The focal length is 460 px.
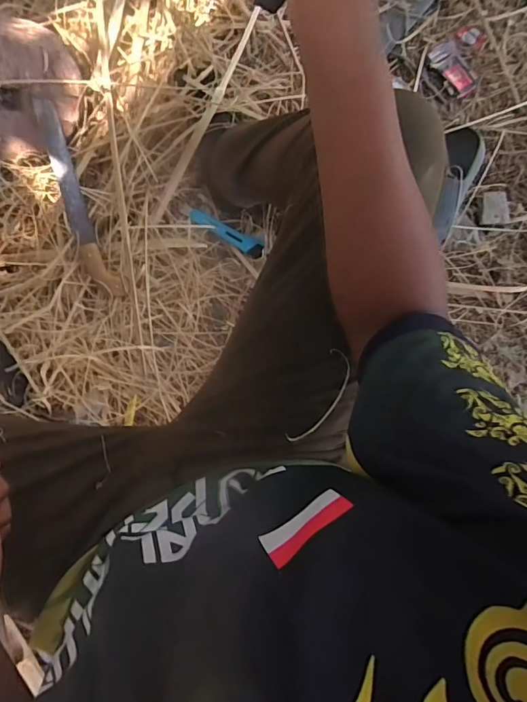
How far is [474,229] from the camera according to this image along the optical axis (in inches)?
30.58

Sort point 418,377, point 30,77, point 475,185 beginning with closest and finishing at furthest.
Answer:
point 418,377, point 30,77, point 475,185

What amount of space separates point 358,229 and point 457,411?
14.8 cm

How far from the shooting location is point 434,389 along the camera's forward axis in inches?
10.84

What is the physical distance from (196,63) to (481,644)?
0.844m

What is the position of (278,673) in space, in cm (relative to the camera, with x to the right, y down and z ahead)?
(0.6, 13.2, 18.7)

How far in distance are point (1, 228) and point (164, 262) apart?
258mm

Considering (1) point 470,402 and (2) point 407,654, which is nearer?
(2) point 407,654

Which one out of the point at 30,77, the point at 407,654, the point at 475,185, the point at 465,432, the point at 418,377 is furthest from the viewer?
the point at 475,185

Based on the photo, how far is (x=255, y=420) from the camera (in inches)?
17.29

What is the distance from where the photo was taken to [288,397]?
1.395 feet

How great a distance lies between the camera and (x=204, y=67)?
746mm

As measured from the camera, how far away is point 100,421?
0.758 m

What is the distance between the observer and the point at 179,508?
1.164ft

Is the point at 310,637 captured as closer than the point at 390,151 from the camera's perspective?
Yes

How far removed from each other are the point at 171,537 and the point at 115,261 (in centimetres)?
53.6

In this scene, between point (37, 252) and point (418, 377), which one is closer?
point (418, 377)

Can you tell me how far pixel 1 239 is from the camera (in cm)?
72.9

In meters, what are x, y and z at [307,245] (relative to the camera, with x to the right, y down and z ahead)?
(0.040, -0.096, 0.412)

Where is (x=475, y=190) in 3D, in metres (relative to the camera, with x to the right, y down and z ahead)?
(0.361, -0.274, 0.776)

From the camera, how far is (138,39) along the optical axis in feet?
2.437

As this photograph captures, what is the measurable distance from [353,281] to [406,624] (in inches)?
9.20

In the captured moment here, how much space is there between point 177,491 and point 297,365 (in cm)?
15.2
